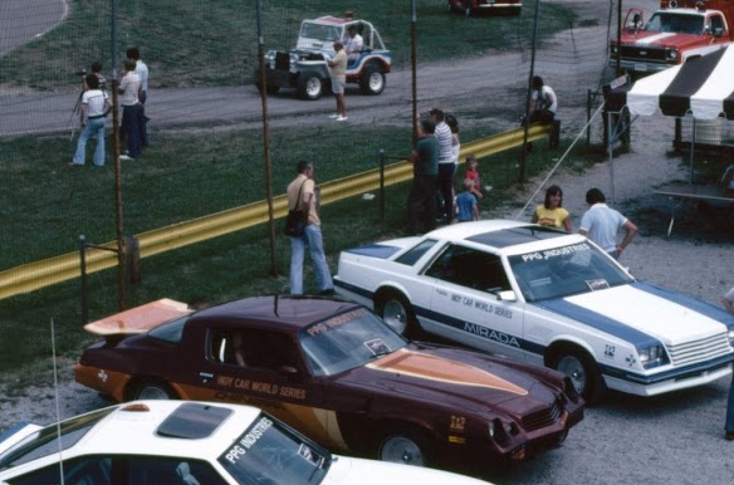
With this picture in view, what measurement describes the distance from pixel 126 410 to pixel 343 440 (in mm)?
1950

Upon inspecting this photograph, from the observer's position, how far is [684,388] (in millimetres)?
11533

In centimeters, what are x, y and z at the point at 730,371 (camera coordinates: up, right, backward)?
(-123, 346, -1206)

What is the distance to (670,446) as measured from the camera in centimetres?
1069

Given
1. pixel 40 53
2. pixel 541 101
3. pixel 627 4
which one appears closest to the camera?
pixel 541 101

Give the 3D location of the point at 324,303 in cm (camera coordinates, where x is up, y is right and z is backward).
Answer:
(-51, -35, -1062)

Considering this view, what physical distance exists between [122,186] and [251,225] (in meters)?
3.93

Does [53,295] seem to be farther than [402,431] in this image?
Yes

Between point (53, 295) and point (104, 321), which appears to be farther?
point (53, 295)

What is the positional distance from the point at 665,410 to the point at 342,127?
1377 centimetres

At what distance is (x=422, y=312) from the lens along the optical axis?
12735 millimetres

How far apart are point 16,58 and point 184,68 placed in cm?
391

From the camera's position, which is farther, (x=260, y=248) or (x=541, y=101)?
(x=541, y=101)

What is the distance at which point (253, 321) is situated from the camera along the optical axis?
10.1 metres

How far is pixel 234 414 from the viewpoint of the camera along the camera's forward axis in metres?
8.28

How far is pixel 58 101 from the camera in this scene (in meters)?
26.3

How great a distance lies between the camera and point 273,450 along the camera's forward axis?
8087 mm

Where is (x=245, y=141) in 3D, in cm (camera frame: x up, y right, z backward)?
(183, -219, -2291)

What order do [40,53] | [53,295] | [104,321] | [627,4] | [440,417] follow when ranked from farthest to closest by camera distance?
[627,4], [40,53], [53,295], [104,321], [440,417]

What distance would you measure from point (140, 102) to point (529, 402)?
1286 cm

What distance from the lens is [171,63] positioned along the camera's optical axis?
30744 millimetres

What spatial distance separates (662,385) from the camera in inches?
439

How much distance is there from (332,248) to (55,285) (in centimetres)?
366
